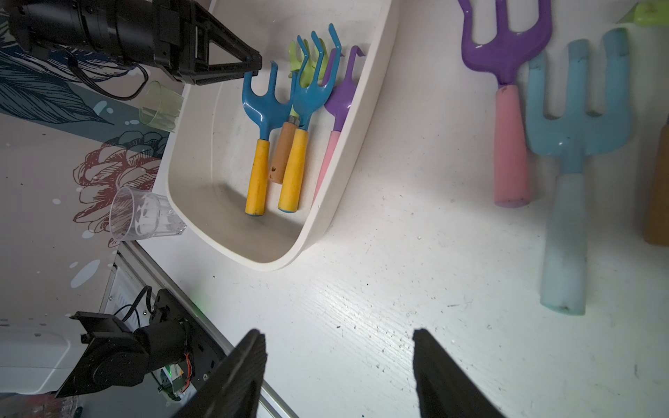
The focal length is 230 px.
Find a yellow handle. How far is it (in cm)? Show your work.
Location: (259, 171)
Edges: (254, 215), (264, 140)
Apparent size = √((264 − 254)² + (215 − 140)²) = 76 px
Actual size ≈ 9.8 cm
Depth = focal length × actual size / apparent size = 230 × 9.8 / 76 = 29.7 cm
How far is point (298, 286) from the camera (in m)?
0.310
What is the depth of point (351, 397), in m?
0.263
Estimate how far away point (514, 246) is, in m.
0.212
